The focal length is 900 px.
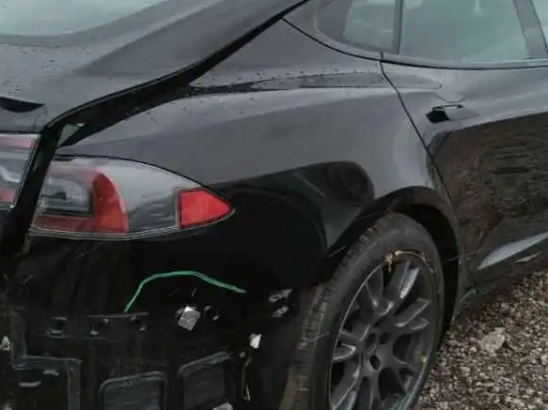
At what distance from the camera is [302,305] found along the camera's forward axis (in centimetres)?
230

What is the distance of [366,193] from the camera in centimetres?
239

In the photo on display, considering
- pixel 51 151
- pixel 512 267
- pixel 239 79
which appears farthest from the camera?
pixel 512 267

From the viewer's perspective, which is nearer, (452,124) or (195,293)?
(195,293)

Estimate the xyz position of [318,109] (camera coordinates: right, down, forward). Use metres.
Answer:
(0.12, -0.25, 2.34)

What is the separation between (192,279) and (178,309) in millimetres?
82

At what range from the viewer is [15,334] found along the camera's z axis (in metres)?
1.99

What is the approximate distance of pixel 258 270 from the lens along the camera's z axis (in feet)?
7.13

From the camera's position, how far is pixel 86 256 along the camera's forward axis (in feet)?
6.31

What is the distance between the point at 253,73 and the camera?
7.51 feet

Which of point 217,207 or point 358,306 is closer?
point 217,207

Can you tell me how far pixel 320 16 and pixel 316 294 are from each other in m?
0.80

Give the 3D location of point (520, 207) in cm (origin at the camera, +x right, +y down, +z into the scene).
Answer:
(89, 1, 324)

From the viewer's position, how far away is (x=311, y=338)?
2.32m

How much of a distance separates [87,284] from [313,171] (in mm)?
643

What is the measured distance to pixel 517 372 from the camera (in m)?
3.31

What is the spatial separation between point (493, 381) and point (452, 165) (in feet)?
3.01

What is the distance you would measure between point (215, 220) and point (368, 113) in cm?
66

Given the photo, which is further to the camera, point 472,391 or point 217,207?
point 472,391

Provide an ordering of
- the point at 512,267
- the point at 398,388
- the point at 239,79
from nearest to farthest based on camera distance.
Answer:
the point at 239,79, the point at 398,388, the point at 512,267

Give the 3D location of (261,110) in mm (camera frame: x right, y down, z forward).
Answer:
(-30, -235, 2212)

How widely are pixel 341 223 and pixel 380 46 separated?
667mm

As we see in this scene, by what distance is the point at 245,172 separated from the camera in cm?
210
